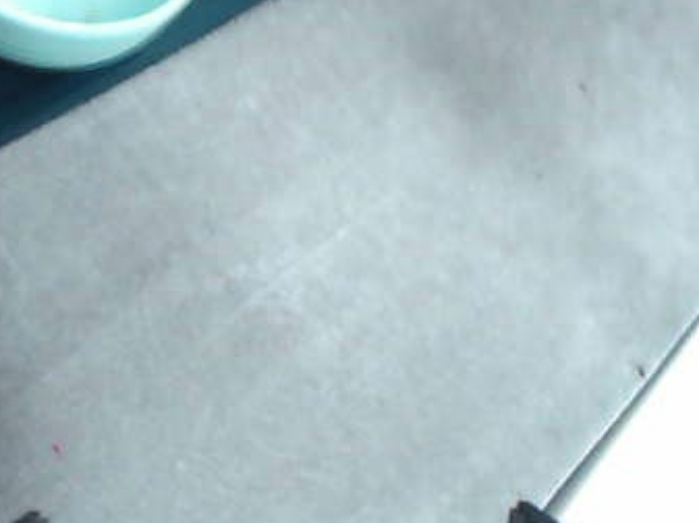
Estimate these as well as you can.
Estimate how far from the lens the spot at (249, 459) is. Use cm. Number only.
34.7
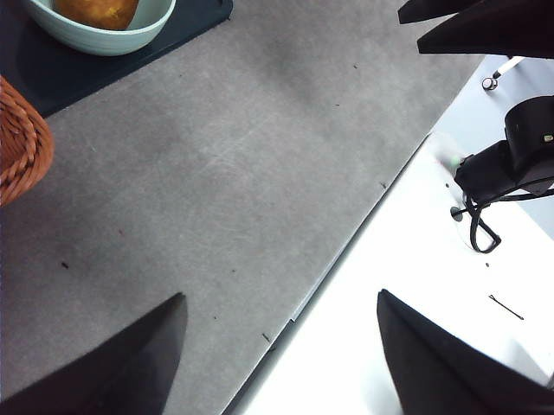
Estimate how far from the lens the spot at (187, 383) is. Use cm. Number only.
28.2
